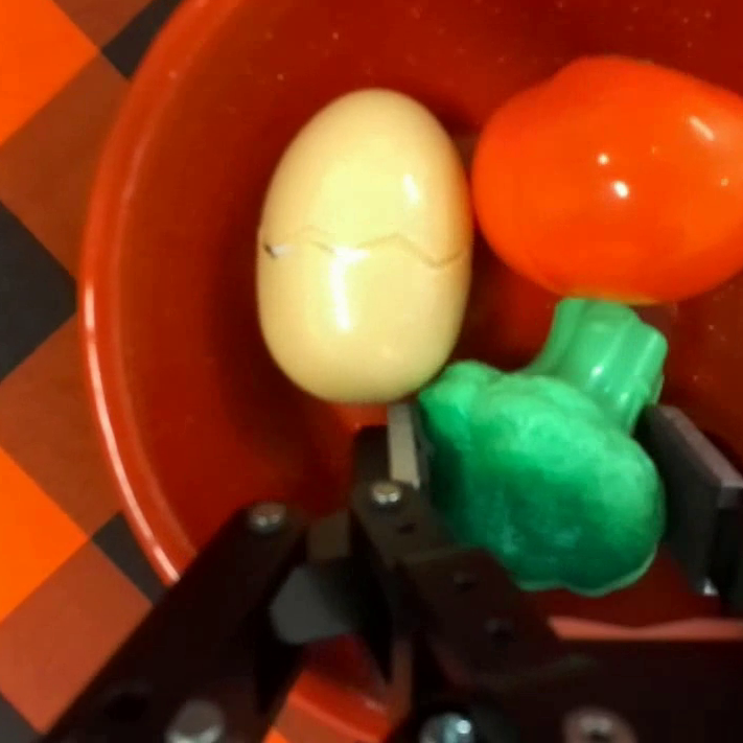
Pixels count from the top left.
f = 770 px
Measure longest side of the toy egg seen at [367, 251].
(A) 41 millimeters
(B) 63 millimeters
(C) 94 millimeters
(B)
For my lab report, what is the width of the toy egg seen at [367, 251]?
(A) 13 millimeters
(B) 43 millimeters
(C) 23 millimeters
(B)
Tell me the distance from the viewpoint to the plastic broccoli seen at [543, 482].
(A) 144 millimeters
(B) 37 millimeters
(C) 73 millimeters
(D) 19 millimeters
(A)
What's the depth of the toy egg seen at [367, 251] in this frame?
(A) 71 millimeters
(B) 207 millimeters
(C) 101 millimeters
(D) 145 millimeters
(D)
